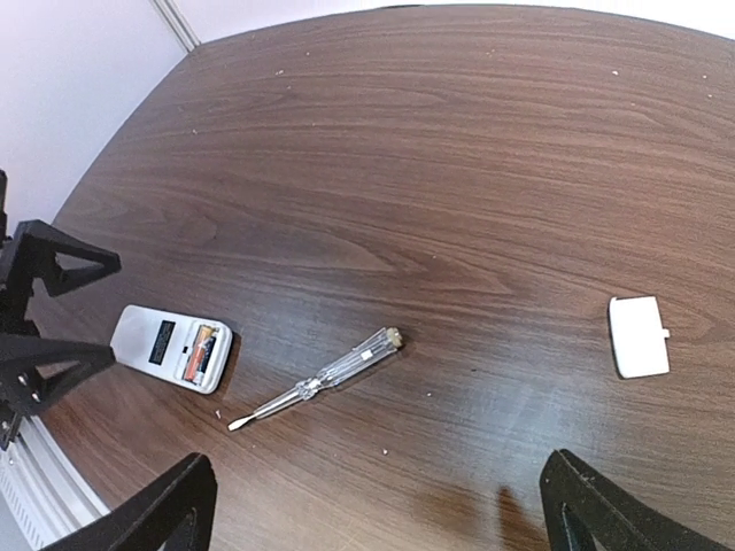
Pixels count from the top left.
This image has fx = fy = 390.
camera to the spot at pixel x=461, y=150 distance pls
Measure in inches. Around 12.0 inches.
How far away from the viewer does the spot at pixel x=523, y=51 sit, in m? Looks like 0.356 meters.
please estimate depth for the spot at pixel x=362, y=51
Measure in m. It's about 0.440 meters away.
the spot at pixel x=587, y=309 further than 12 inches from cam no
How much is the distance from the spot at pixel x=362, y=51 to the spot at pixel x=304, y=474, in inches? I'd say 18.3 inches.
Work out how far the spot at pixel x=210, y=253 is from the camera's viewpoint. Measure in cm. 33.1 centimeters.
